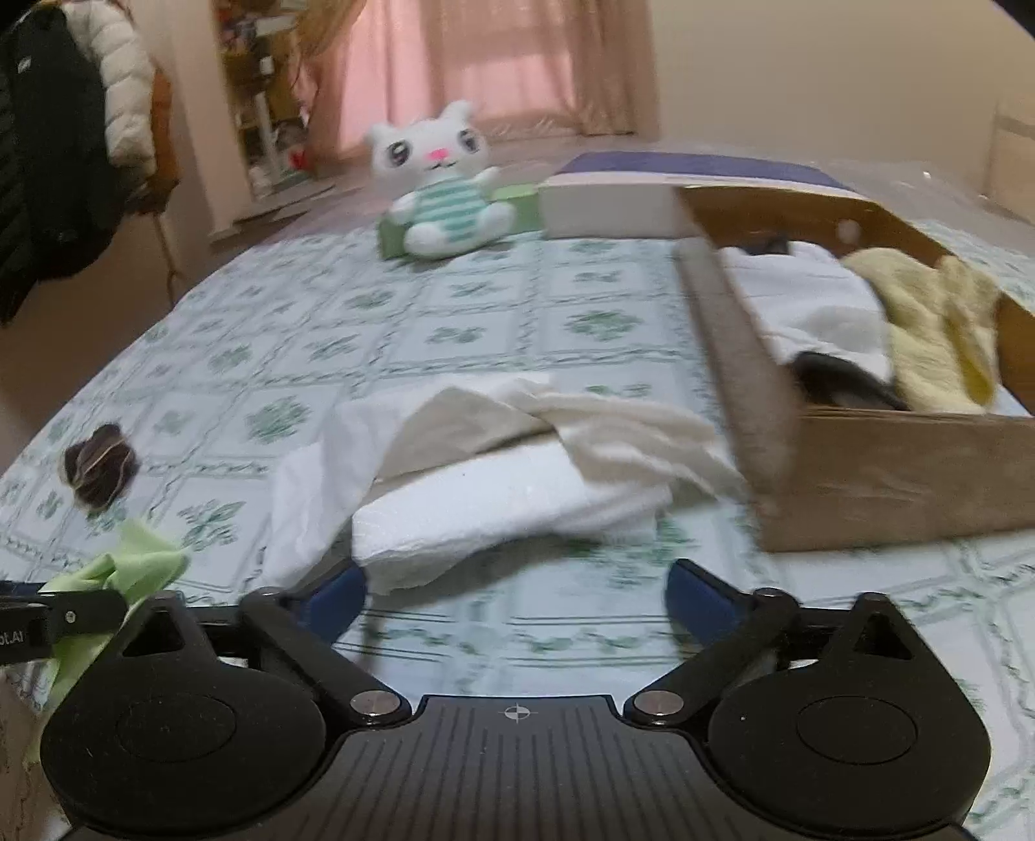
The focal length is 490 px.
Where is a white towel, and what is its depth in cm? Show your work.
Location: (583, 462)
Edge pixels: (461, 375), (504, 541)
Size in the image = √((504 − 461)² + (541 − 375)²) = 171 px
Real size ≈ 5.7 cm
Depth = focal length × real size ÷ size in the image = 490 × 5.7 ÷ 171 = 16.3 cm
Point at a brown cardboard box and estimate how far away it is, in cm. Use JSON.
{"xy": [832, 477], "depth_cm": 13.3}
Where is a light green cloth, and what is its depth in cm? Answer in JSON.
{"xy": [141, 565], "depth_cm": 16.9}
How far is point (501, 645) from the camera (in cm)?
14.9
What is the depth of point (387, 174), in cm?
41.7
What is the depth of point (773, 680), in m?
0.061
